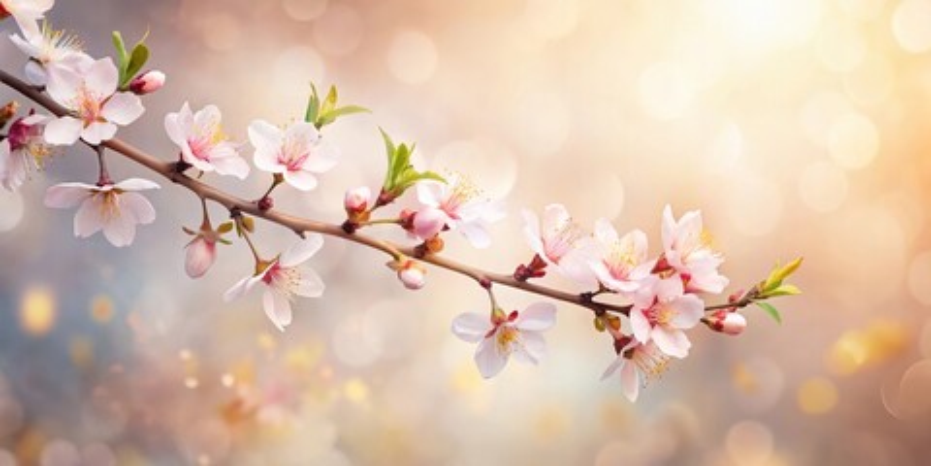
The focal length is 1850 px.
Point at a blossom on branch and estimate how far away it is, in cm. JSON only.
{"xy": [105, 208], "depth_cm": 55.7}
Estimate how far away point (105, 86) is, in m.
0.536
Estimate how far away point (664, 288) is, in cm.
55.6
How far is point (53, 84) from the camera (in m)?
0.534
